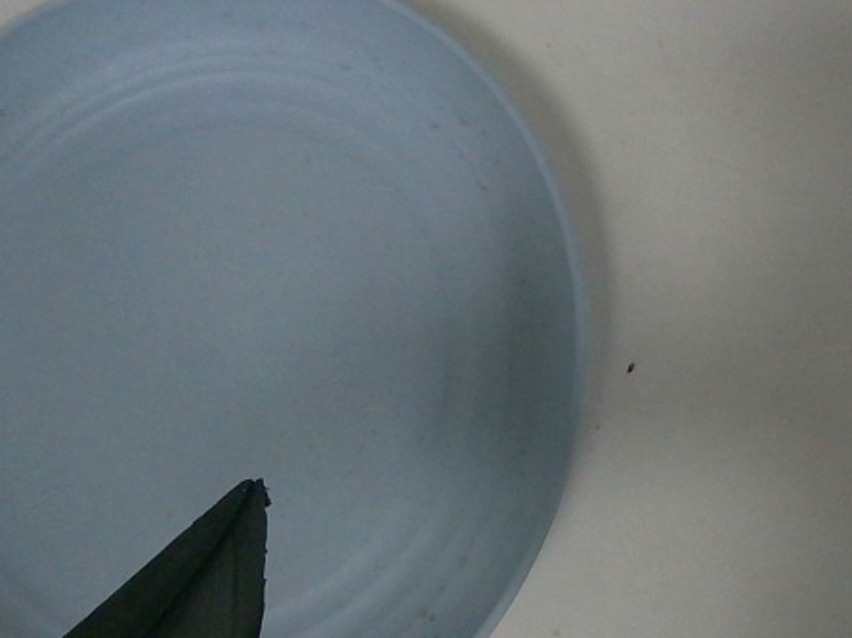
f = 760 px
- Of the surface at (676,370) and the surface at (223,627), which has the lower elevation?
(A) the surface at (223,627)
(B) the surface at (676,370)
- (B) the surface at (676,370)
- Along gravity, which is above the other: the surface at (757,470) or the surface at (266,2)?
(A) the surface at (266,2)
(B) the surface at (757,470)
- (A) the surface at (266,2)
